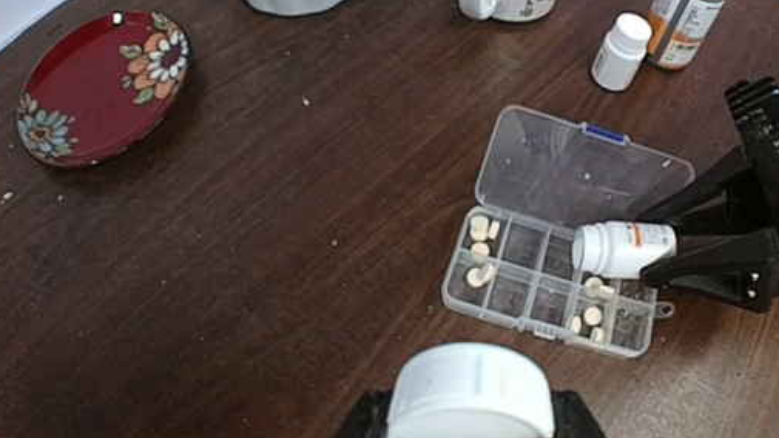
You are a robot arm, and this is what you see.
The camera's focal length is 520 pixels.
**To hold on to the white bottle at 623,48 for as long as possible while panning, which way should the camera go, left or right?**
right

**To move the white bottle at 623,48 farther from the frame's centre, would a right or left pan of the camera help?**
left

